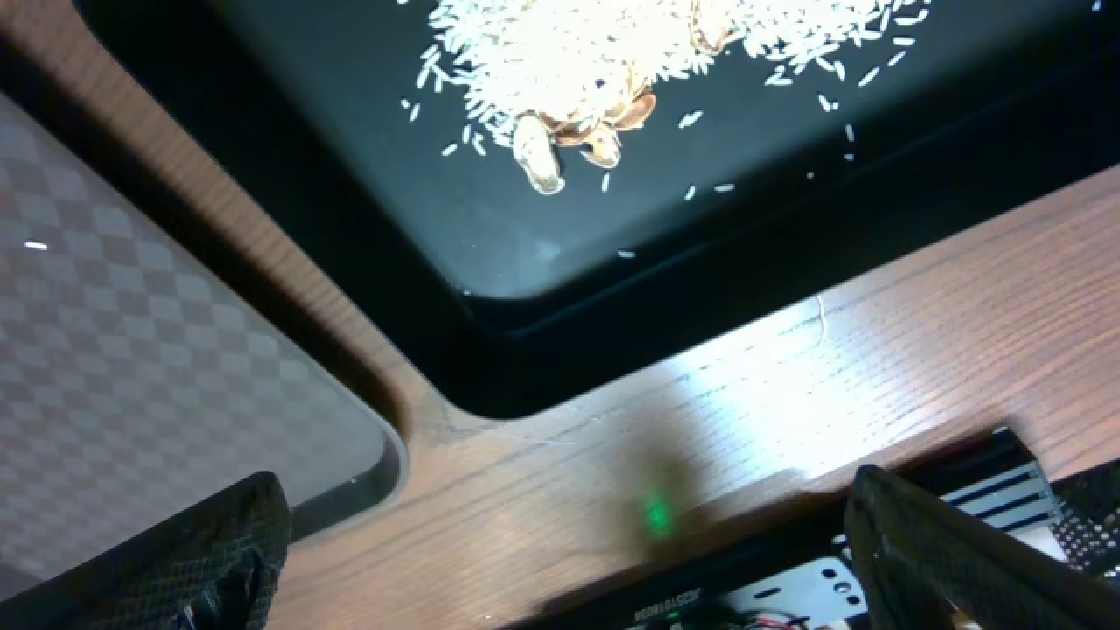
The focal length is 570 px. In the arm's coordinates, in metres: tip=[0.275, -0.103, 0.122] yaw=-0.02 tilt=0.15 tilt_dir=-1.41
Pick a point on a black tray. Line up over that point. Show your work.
Black tray: pixel (282, 76)
Going straight down, the gripper lands at: (547, 209)
Offset right in the image ~ -0.084 m
Offset up in the image ~ 0.046 m
Image right, in the arm's axes = (cos(yaw), sin(yaw)) = (cos(-0.02), sin(-0.02)) = (1.000, -0.020)
Image up, in the arm's axes = (-sin(yaw), cos(yaw)) = (0.020, 1.000)
Move = offset right * image right + offset up * image up = -0.084 * (1.000, -0.020) + 0.046 * (0.020, 1.000) = (-0.083, 0.048) m
New position = tip + move = (0.275, -0.103) + (-0.083, 0.048) = (0.192, -0.055) m
Length of the move = sqrt((-0.083)**2 + 0.048**2) = 0.096 m
Lined up before moving (within 0.02 m)? 0.096 >= 0.02, so no
